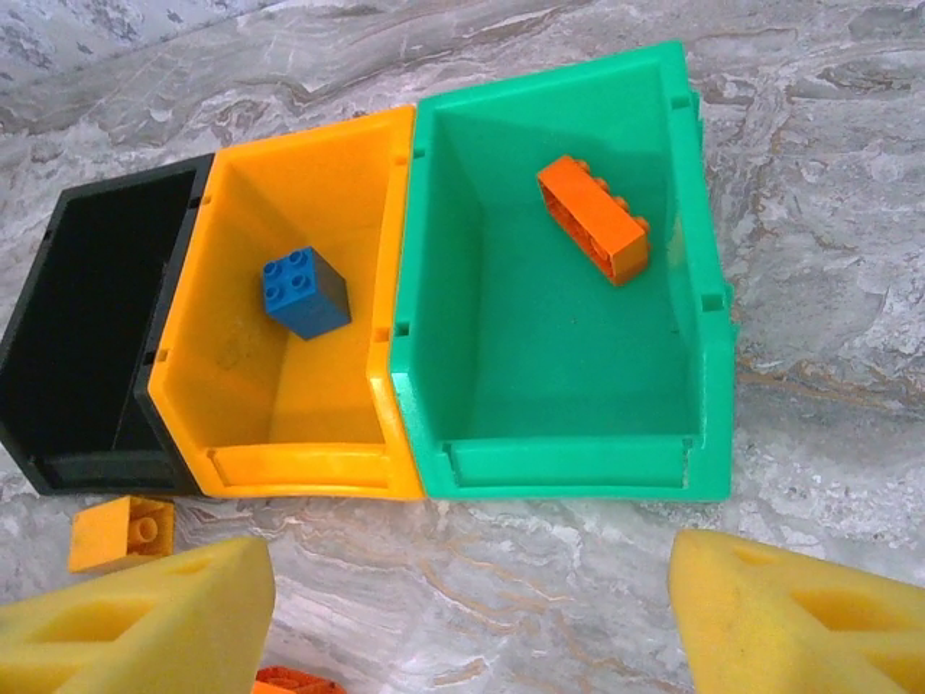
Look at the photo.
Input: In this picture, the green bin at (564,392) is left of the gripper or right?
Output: Confirmed: right.
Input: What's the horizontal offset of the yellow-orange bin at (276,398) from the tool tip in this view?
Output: I'd say 0.11 metres left.
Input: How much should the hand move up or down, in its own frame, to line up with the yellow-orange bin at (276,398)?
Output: Shift 0.09 metres down.
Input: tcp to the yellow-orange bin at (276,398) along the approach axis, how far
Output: Looks like 0.21 metres.
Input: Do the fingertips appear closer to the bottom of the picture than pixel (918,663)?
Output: No.
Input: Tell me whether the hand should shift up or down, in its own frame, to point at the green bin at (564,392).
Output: Go down.
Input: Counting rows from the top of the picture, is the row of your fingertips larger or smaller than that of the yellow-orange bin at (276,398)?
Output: The row number is larger for the fingertips.
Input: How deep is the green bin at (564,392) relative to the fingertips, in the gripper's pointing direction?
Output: 0.17 metres forward.
